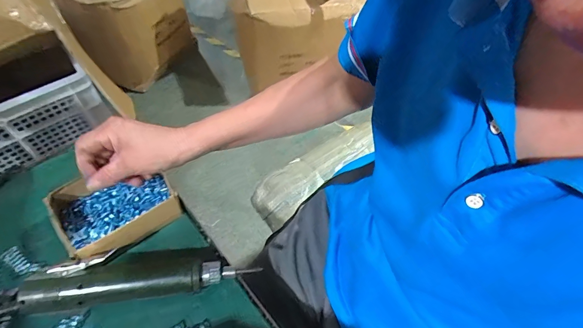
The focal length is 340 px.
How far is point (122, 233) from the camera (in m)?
0.404
